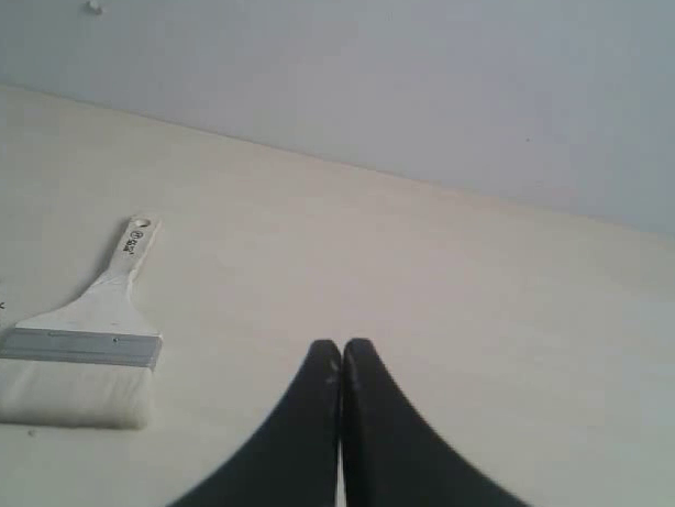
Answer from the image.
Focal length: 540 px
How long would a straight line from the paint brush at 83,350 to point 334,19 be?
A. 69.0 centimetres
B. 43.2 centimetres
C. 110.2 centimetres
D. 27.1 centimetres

B. 43.2 centimetres

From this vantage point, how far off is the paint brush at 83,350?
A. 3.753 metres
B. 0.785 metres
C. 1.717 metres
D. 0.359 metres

D. 0.359 metres

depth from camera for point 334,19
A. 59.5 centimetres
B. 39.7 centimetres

A. 59.5 centimetres

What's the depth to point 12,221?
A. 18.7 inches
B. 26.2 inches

A. 18.7 inches

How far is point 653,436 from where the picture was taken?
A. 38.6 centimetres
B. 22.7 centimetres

A. 38.6 centimetres

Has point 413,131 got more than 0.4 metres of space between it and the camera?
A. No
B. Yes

B. Yes

